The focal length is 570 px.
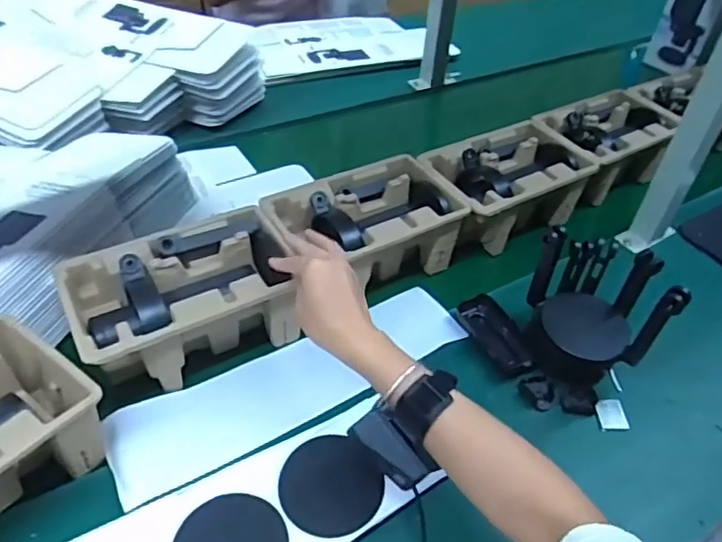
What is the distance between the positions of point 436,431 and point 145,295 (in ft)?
1.04

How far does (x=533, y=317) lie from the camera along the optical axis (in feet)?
2.12

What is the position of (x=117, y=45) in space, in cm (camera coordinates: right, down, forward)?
(-41.9, -39.0, 100.9)

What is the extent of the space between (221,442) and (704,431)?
0.50 meters

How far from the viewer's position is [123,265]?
61.0 centimetres

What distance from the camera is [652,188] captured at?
800 mm

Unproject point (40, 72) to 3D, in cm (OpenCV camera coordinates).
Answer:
(-49.4, -30.7, 90.8)

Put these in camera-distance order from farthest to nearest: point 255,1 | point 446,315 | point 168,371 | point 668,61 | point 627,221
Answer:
point 255,1 > point 668,61 > point 627,221 > point 446,315 > point 168,371

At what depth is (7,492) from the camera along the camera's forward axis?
51.2 centimetres

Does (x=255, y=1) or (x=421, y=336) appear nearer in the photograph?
(x=421, y=336)

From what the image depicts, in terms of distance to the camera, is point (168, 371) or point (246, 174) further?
point (246, 174)

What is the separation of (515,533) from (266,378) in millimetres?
292

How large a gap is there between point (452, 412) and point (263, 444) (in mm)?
201

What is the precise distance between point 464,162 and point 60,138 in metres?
0.58

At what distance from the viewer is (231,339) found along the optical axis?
647 millimetres

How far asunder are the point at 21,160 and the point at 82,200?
0.597ft

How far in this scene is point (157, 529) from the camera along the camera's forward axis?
496 millimetres

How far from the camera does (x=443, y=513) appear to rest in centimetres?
49.7

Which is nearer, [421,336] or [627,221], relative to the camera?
[421,336]

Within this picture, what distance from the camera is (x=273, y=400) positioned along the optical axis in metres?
0.58

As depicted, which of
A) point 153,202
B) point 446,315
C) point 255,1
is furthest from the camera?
point 255,1

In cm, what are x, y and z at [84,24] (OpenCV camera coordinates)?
(-49.2, -44.1, 104.6)

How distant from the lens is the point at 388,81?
117.1cm
